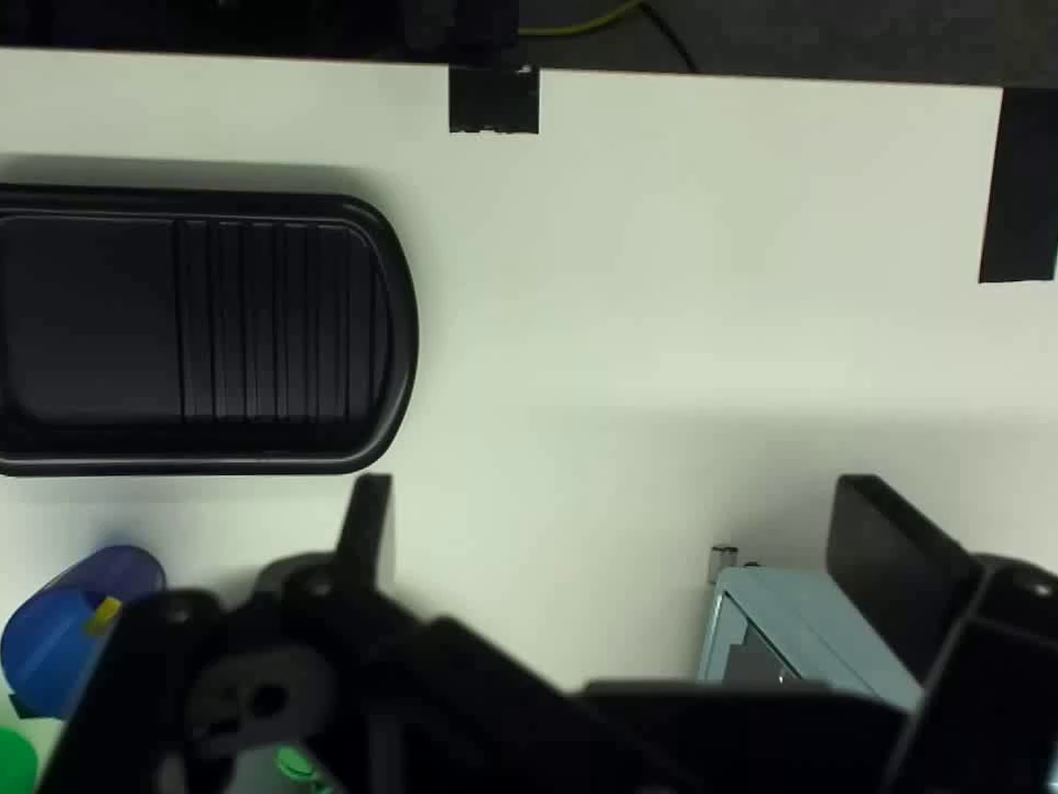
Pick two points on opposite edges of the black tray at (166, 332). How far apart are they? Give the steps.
Real span ≈ 15.4 cm
Edges: (165, 190), (165, 472)
Span in the image = 472 - 190 = 282 px
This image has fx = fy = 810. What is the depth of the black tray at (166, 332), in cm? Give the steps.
Depth = focal length × real span / span in the image = 810 × 15.4 / 282 = 44.2 cm
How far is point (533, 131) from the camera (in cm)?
45.8
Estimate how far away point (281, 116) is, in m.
0.442
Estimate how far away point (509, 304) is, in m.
0.480
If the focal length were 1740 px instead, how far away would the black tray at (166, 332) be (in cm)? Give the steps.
Depth = focal length × real span / span in the image = 1740 × 15.4 / 282 = 95.0 cm
